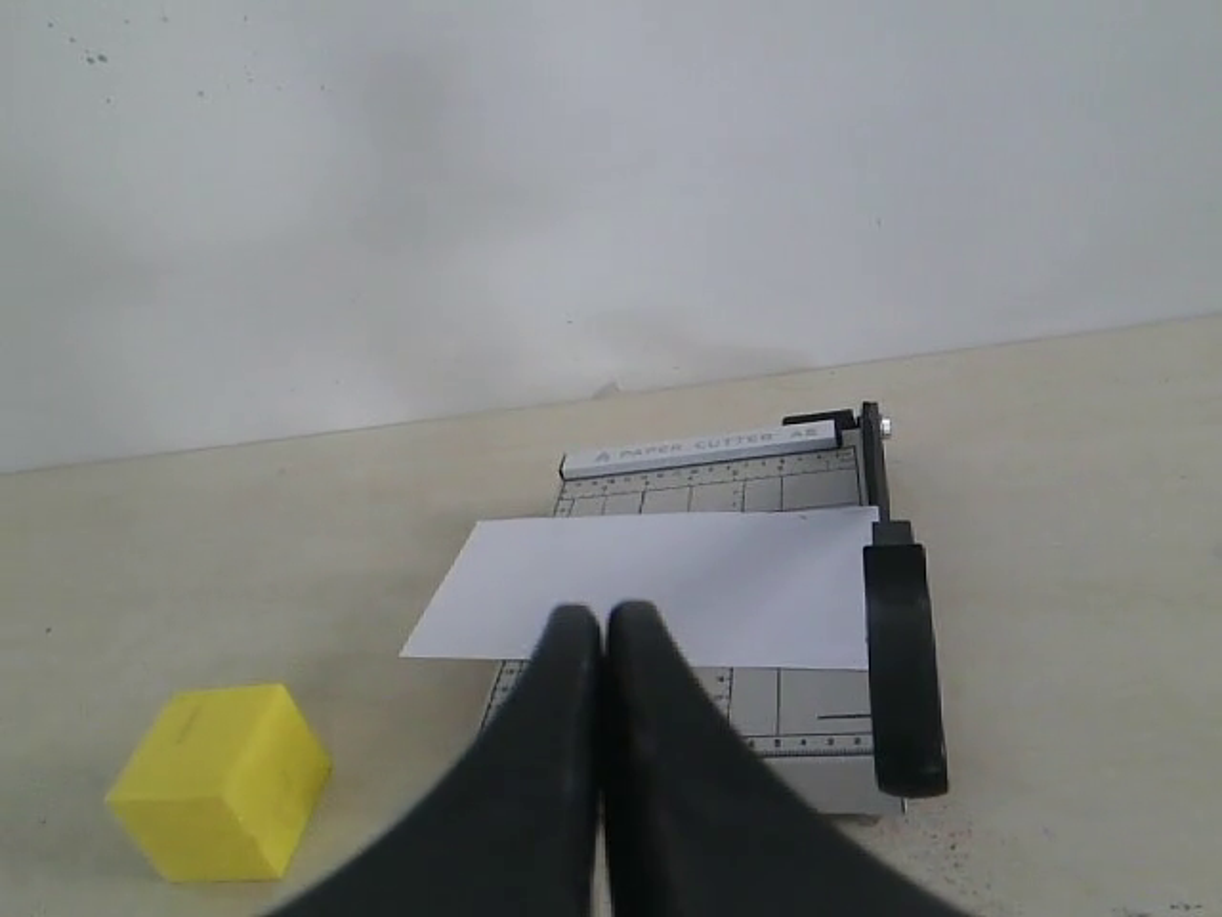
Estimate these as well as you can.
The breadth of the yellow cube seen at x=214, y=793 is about 85 millimetres.
